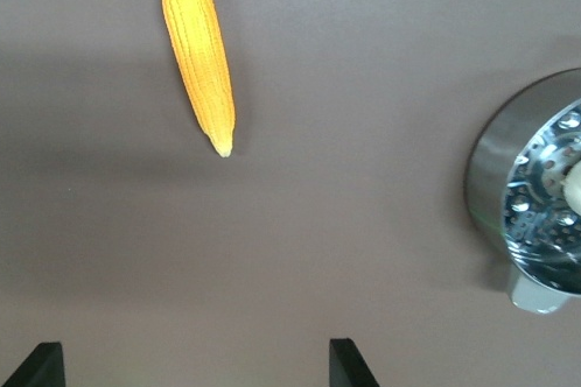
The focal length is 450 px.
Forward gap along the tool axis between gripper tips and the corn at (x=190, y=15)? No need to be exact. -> Approximately 0.30 meters.
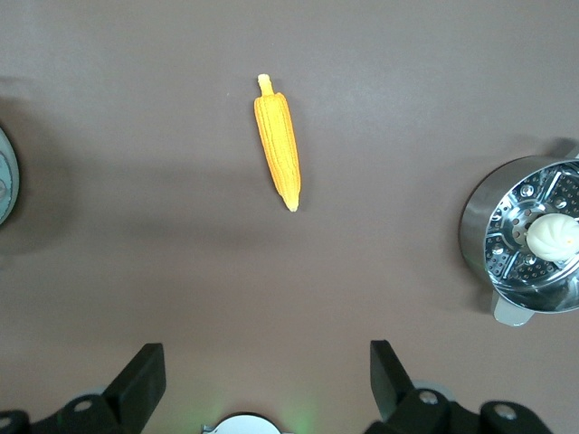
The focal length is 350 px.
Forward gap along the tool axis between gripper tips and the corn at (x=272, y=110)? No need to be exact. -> Approximately 0.37 meters.
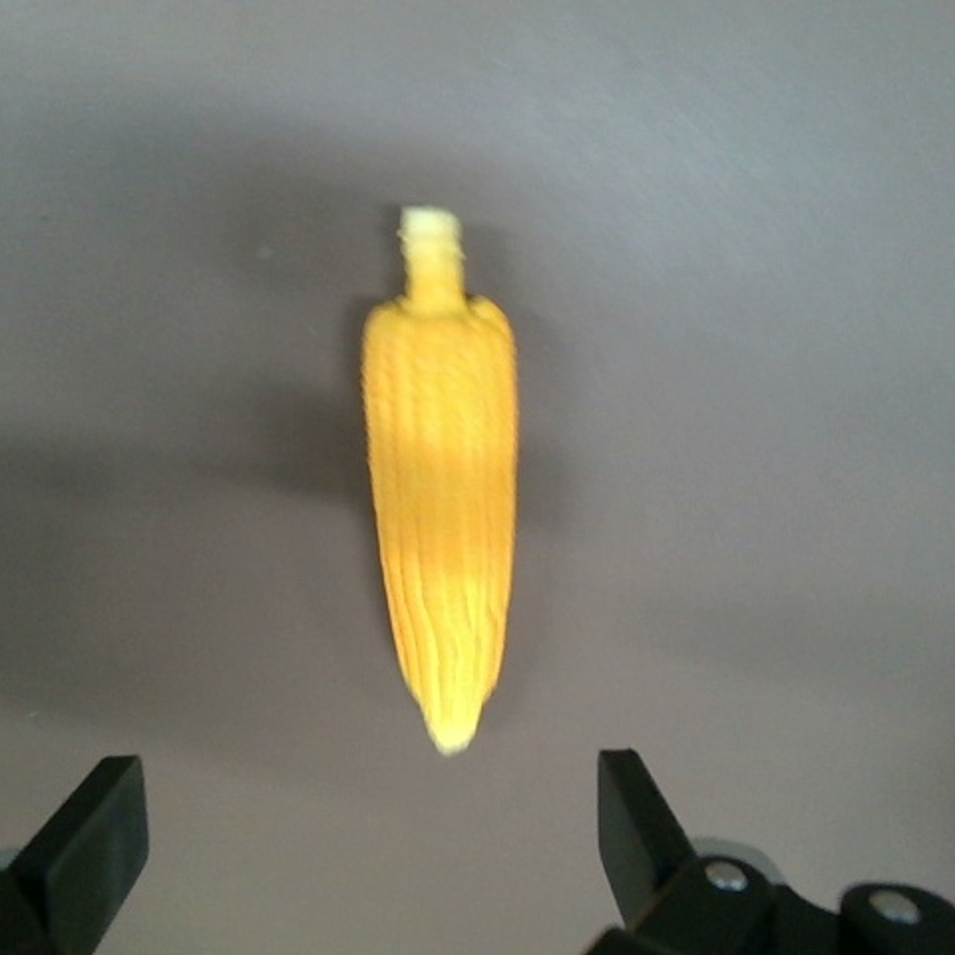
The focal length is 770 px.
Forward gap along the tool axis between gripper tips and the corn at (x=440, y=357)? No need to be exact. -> Approximately 0.09 meters.
